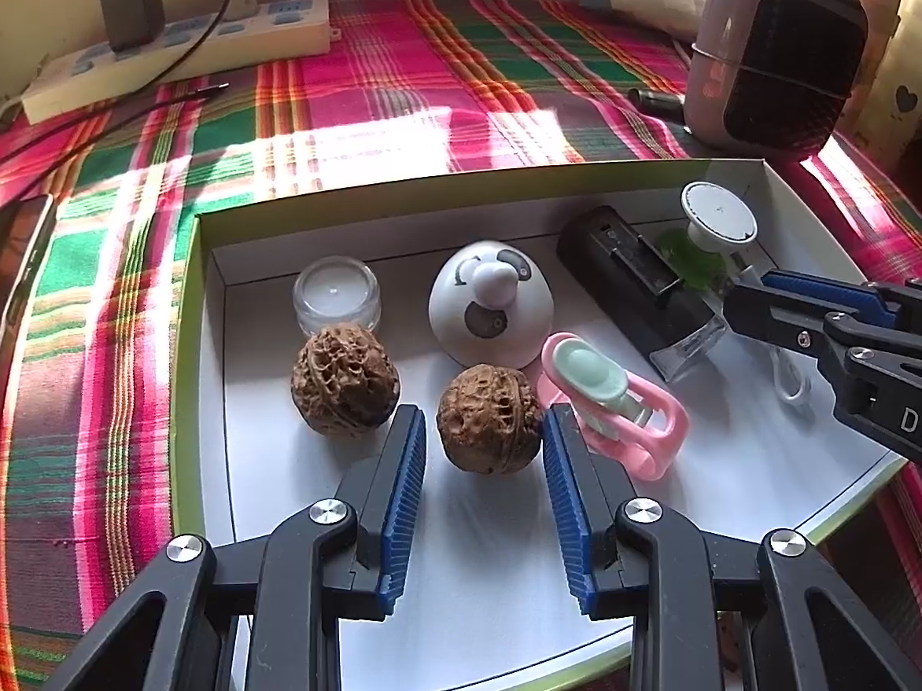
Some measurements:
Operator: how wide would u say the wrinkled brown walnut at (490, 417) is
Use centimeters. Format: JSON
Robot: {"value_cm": 2.6}
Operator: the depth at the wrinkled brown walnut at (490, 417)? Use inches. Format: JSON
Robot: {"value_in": 4.5}
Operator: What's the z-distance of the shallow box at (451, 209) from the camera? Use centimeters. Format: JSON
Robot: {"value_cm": 16.7}
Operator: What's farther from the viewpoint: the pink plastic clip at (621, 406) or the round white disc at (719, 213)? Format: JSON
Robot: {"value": "round white disc"}
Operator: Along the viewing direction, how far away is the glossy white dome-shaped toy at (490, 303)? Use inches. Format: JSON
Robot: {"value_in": 5.7}
